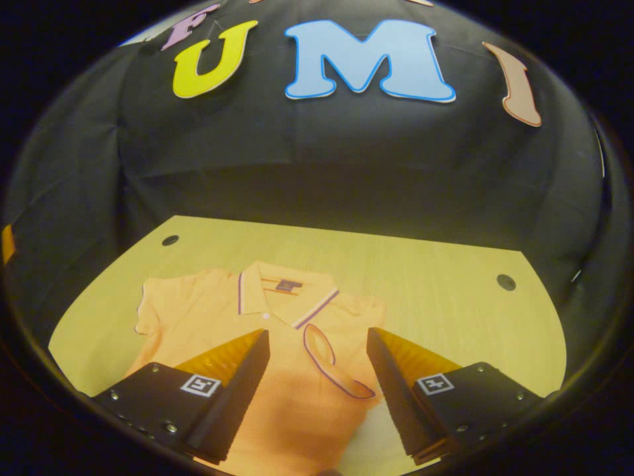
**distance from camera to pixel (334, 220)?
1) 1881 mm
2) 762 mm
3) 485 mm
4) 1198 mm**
3) 485 mm

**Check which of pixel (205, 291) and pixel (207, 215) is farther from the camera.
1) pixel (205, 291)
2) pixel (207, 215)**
2) pixel (207, 215)

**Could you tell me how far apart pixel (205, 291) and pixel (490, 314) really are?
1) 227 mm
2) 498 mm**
2) 498 mm

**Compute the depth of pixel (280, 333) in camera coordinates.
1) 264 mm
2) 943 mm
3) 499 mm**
1) 264 mm

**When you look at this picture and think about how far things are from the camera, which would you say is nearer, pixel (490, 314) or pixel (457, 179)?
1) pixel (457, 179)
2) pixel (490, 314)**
2) pixel (490, 314)

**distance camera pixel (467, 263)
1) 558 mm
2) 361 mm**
2) 361 mm

